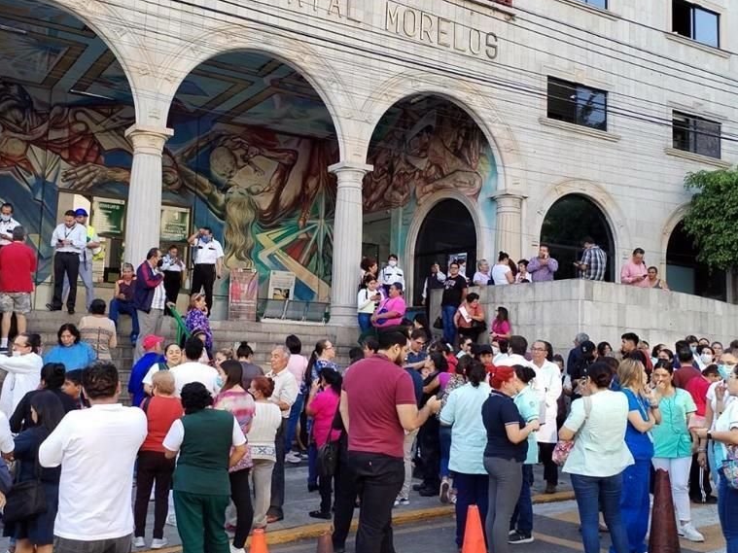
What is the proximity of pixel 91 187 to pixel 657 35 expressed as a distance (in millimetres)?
15749

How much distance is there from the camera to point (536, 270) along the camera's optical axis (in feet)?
58.0

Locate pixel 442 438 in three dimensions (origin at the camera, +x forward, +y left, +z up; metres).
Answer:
(9.58, -0.86, -1.89)

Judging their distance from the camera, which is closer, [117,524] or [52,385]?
[117,524]

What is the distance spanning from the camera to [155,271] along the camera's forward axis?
42.7 ft

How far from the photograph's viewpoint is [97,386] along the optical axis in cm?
484

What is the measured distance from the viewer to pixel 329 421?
333 inches

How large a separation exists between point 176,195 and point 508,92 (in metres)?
8.92

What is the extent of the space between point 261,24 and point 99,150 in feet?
21.5

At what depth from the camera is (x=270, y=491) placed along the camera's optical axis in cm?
821

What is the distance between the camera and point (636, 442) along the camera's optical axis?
24.2 feet

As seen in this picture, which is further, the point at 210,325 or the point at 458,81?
the point at 458,81

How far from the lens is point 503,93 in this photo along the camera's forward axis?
1965 centimetres

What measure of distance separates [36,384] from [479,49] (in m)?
14.0

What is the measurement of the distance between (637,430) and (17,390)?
5.96 meters

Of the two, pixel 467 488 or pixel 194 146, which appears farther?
pixel 194 146

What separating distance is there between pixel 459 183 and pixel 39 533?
54.7ft

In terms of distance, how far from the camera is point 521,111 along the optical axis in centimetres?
1987

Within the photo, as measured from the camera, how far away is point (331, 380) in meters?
8.57

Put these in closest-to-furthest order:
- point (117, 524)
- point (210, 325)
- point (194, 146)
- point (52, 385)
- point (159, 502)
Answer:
1. point (117, 524)
2. point (52, 385)
3. point (159, 502)
4. point (210, 325)
5. point (194, 146)

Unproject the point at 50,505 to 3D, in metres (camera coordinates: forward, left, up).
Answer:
(5.66, 2.14, -1.54)

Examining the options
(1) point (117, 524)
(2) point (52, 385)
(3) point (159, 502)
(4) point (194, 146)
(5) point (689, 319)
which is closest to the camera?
(1) point (117, 524)

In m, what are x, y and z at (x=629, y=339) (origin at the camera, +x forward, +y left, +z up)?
(10.72, -3.43, -0.83)
